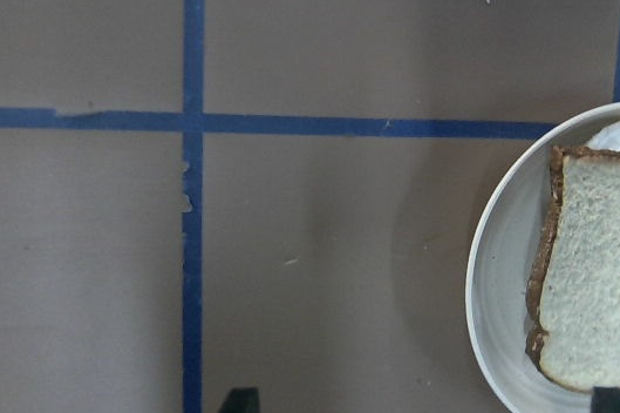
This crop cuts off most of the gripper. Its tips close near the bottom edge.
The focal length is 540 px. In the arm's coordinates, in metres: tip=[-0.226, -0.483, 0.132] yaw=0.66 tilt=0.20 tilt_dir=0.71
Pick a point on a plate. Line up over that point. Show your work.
Plate: at (506, 238)
Going straight down, the gripper lands at: (349, 284)
Gap right in the picture ≈ 0.091 m
Gap up in the picture ≈ 0.021 m
Picture right, in the arm's axes = (cos(yaw), sin(yaw)) = (cos(0.66), sin(0.66)) = (0.790, 0.613)
Picture up, in the arm's axes = (-sin(yaw), cos(yaw)) = (-0.613, 0.790)
Move = gap right * picture right + gap up * picture up = 0.091 * (0.790, 0.613) + 0.021 * (-0.613, 0.790) = (0.059, 0.072) m
Target = tip + move = (-0.226, -0.483) + (0.059, 0.072) = (-0.167, -0.411) m
Length of the move = sqrt(0.059^2 + 0.072^2) = 0.093 m
Lined up already (within 0.02 m)? 0.093 >= 0.02, so no
